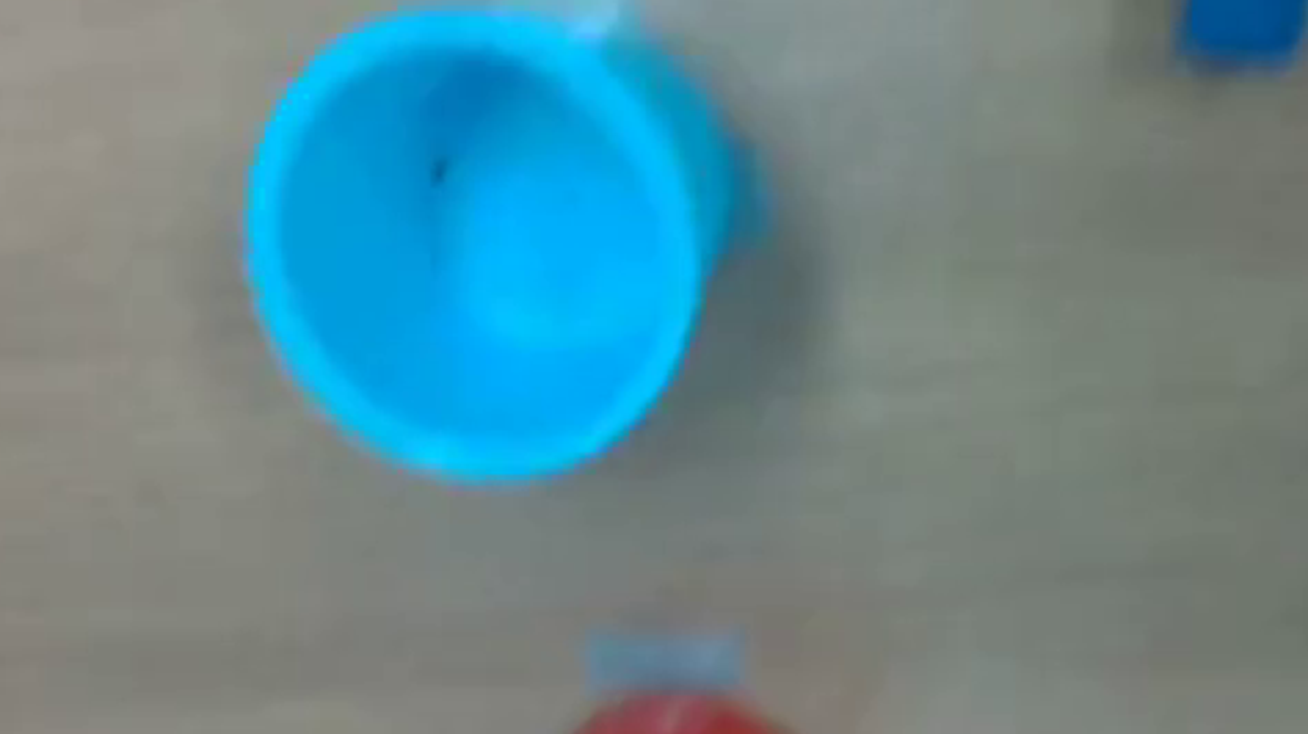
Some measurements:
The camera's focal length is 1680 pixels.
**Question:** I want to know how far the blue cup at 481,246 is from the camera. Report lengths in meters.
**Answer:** 0.429

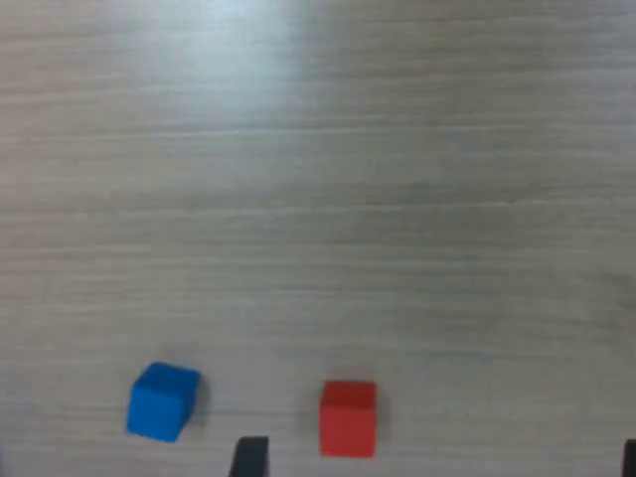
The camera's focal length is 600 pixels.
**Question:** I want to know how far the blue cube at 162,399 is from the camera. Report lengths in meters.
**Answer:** 0.288

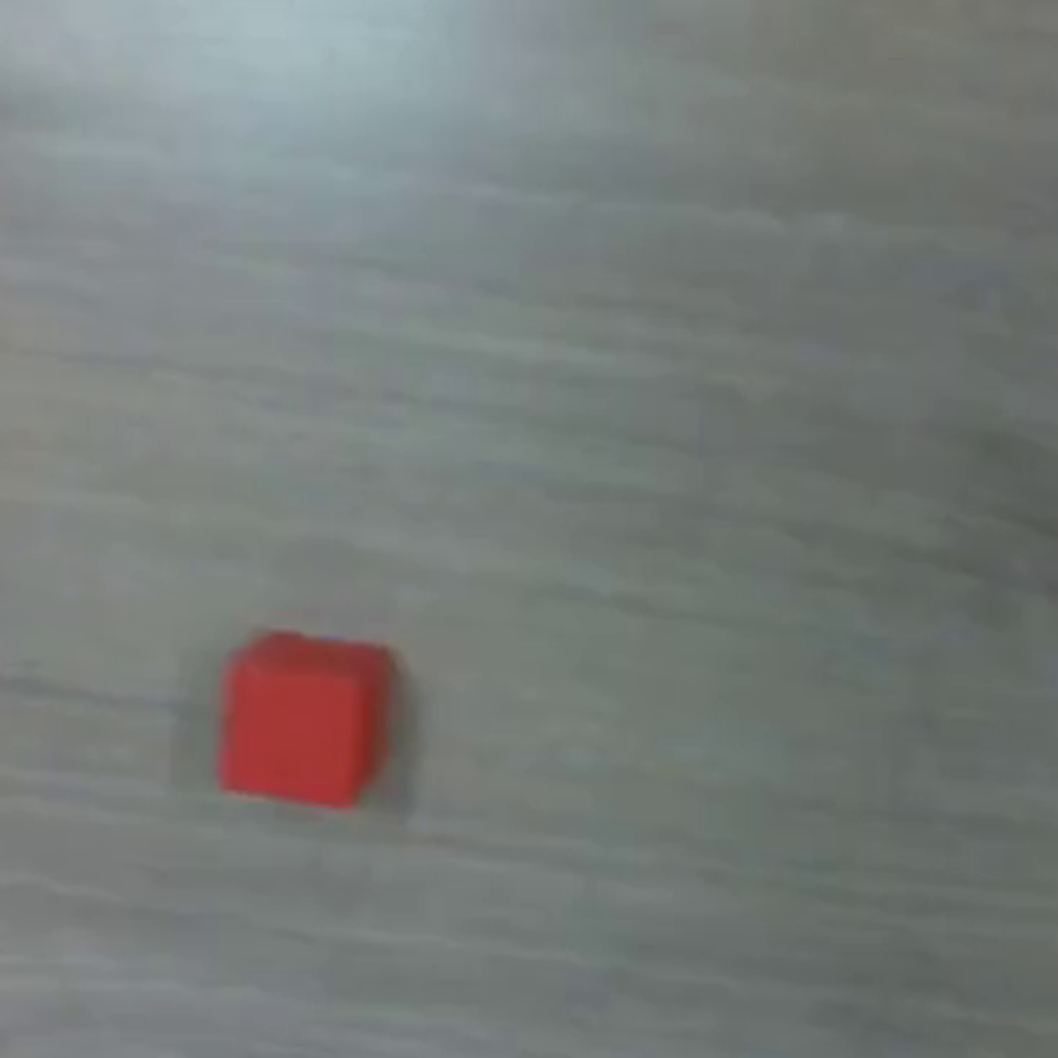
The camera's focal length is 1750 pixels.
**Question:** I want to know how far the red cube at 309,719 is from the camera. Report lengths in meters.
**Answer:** 0.318

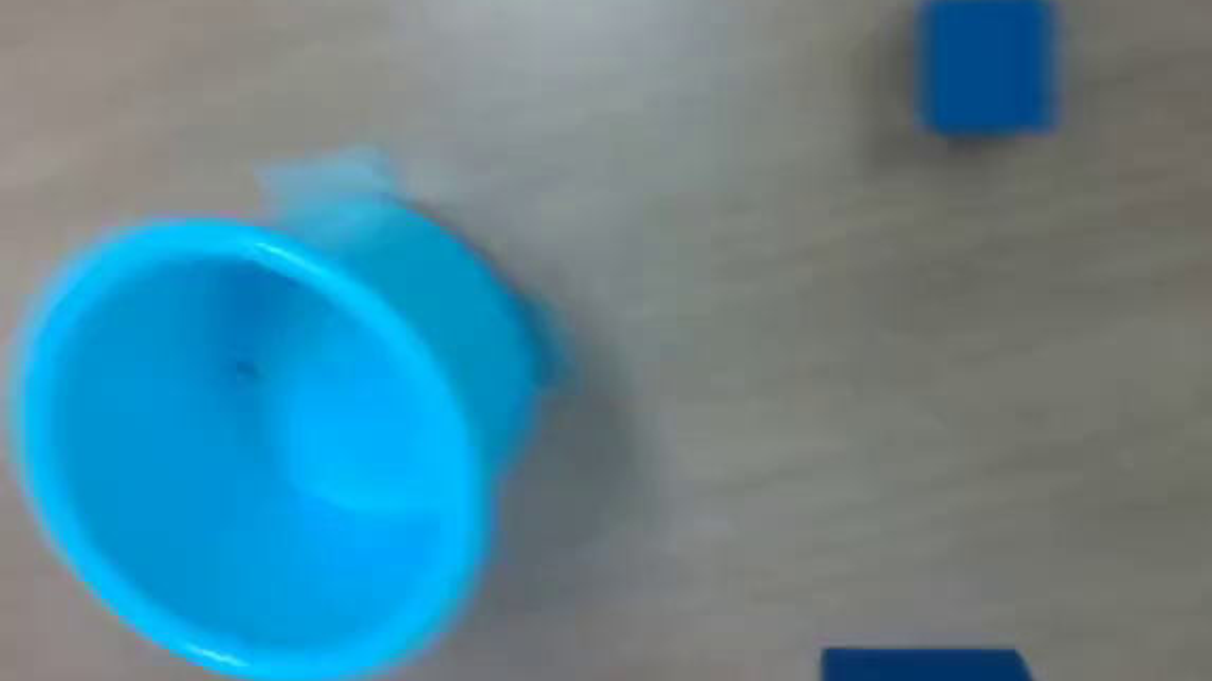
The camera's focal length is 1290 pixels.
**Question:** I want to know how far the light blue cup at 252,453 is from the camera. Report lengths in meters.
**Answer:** 0.335

